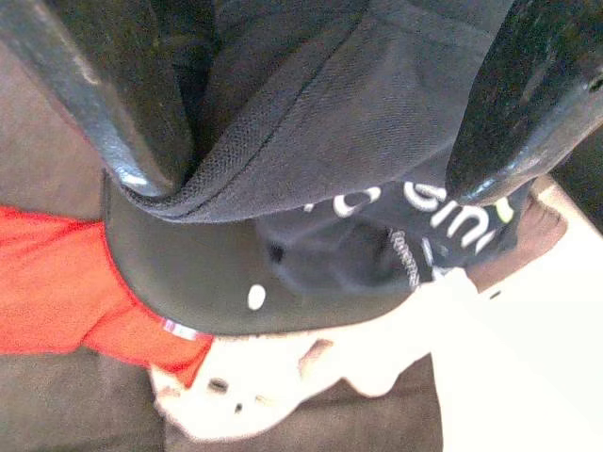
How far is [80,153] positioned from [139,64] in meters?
0.522

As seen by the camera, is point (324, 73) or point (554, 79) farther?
point (324, 73)

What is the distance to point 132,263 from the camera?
327mm

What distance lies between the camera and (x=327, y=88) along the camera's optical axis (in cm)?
10.0

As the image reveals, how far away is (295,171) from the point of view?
10.1 cm

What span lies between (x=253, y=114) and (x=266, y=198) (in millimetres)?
22

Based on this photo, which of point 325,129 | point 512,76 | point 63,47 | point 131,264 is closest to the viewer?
point 63,47

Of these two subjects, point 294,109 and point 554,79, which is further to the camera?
point 294,109

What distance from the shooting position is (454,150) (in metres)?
0.101

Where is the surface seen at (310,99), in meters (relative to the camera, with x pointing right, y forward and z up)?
(0.003, 0.094, 0.033)

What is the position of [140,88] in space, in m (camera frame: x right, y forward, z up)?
(-0.027, 0.064, 0.024)

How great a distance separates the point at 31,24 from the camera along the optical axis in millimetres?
52

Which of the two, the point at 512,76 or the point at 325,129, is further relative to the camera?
the point at 325,129

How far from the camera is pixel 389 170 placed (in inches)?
4.84

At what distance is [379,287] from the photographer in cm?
32.4

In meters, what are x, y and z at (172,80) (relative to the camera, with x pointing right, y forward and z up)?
(-0.025, 0.074, 0.030)

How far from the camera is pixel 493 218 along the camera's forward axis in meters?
0.270

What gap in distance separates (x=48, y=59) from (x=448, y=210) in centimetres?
25.1

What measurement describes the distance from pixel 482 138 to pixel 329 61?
4.6 cm

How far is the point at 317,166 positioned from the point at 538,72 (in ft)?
0.180

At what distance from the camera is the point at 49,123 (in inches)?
18.66

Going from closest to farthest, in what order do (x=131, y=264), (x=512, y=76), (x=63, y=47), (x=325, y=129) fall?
(x=63, y=47) → (x=512, y=76) → (x=325, y=129) → (x=131, y=264)

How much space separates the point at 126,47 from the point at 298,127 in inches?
1.73
